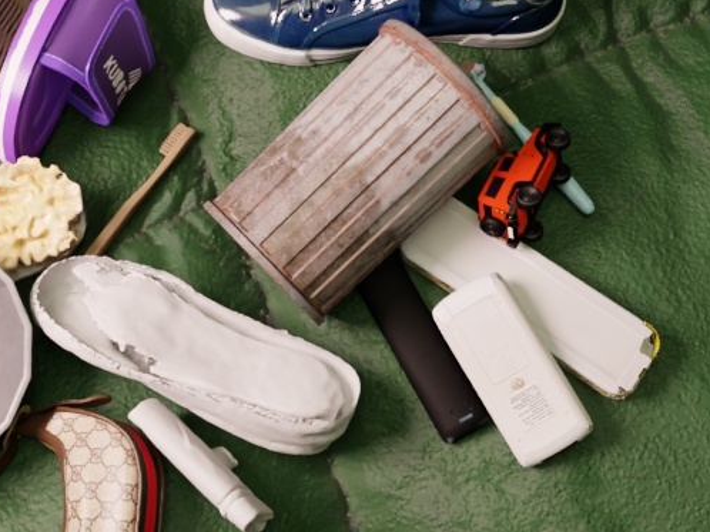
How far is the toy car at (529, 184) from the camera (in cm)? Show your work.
Opposite edges: (556, 122), (497, 239)
Real size across the line of sight ≈ 9.8 cm
Size in pixels = sqrt((556 - 497)^2 + (239 - 122)^2) = 131 px
Focal length ≈ 1310 px
Distance = focal length * real size / size in pixels = 1310 * 9.8 / 131 = 98.0 cm
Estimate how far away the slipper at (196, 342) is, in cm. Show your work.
Opposite edges: (42, 276), (348, 426)
Real size across the line of sight ≈ 24.5 cm
Size in pixels = sqrt((348 - 42)^2 + (426 - 276)^2) = 341 px
Distance = focal length * real size / size in pixels = 1310 * 24.5 / 341 = 94.1 cm
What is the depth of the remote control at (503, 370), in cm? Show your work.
Opposite edges: (462, 286), (560, 451)
Real size across the line of sight ≈ 13.9 cm
Size in pixels = sqrt((560 - 462)^2 + (451 - 286)^2) = 192 px
Distance = focal length * real size / size in pixels = 1310 * 13.9 / 192 = 94.8 cm
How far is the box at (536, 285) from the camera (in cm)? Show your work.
Opposite edges: (422, 224), (643, 374)
Real size across the line of sight ≈ 20.1 cm
Size in pixels = sqrt((643 - 422)^2 + (374 - 224)^2) = 267 px
Distance = focal length * real size / size in pixels = 1310 * 20.1 / 267 = 98.6 cm
